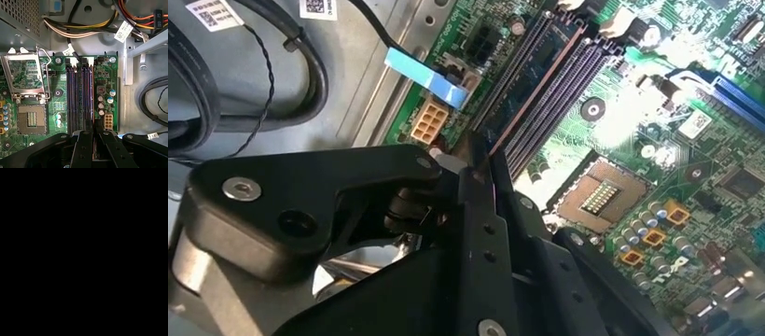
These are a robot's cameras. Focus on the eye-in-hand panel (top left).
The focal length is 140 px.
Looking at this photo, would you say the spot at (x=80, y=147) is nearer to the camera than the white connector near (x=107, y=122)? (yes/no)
Yes.
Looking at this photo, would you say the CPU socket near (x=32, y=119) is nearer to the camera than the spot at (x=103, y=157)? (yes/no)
No.
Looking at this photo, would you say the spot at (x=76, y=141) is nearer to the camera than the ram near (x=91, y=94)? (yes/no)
Yes.
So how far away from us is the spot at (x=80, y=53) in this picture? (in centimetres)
Around 19.2 centimetres.
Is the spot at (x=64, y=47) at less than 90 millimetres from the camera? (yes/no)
No.
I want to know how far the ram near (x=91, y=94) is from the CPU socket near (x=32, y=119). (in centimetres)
Around 9.0 centimetres.
